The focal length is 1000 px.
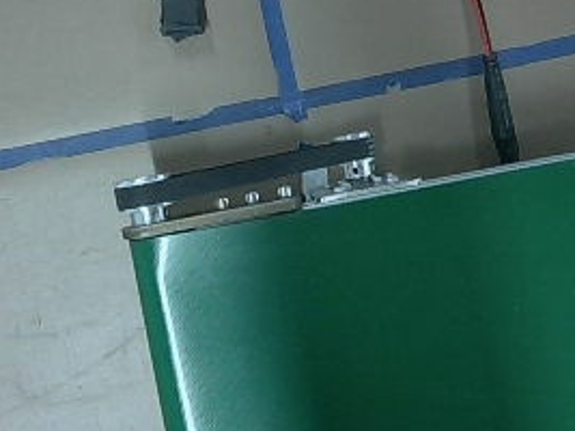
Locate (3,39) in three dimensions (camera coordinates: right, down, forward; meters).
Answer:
(-0.145, -0.090, 0.504)

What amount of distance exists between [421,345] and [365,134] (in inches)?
4.01

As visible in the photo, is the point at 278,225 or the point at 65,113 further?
the point at 65,113

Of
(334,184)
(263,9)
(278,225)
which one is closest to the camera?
(278,225)

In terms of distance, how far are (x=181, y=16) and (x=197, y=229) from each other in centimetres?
11.9

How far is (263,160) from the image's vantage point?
18.23 inches

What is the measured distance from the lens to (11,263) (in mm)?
516

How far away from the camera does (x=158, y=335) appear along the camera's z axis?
44.7 centimetres

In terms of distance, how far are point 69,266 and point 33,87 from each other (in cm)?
9.4

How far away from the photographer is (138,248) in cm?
44.4

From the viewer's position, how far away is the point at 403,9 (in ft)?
1.675

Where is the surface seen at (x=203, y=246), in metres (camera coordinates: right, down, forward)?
(-0.037, 0.014, 0.443)

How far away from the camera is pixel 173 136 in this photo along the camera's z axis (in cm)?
51.2

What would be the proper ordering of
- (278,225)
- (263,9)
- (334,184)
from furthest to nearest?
(263,9) > (334,184) > (278,225)

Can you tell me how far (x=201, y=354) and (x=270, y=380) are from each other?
33 millimetres

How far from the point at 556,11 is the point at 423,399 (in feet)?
0.697

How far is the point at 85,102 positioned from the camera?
50.9 cm

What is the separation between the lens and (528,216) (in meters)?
0.449

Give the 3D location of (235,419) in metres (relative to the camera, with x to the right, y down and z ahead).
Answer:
(-0.023, 0.090, 0.449)

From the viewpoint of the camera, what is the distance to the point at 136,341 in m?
0.523

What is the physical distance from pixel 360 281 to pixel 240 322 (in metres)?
0.056

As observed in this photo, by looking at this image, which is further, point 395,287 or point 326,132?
point 326,132

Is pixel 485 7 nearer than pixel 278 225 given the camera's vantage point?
No
